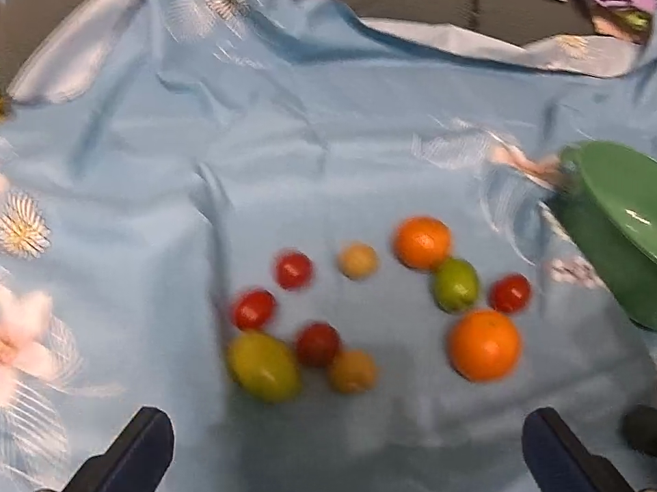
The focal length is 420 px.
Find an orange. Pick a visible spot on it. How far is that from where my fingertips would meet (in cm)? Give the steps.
Where the fingertips would meet: at (352, 401), depth: about 13.1 cm
Orange: at (482, 343), depth: about 23.5 cm
Forward = object depth - fingertip depth = 23.5 - 13.1 = 10.4 cm
Right of the fingertips: about 7.6 cm
Down from the fingertips: about -0.5 cm
Total distance = sqrt(forward^2 + right^2 + down^2) = sqrt(10.4^2 + 7.6^2 + (-0.5)^2) = 12.9 cm
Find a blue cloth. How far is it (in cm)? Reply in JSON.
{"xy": [201, 124], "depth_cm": 38.9}
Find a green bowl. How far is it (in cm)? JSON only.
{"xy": [653, 238], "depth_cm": 37.3}
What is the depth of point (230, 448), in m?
0.201
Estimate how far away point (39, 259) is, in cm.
25.9
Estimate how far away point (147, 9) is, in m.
0.408
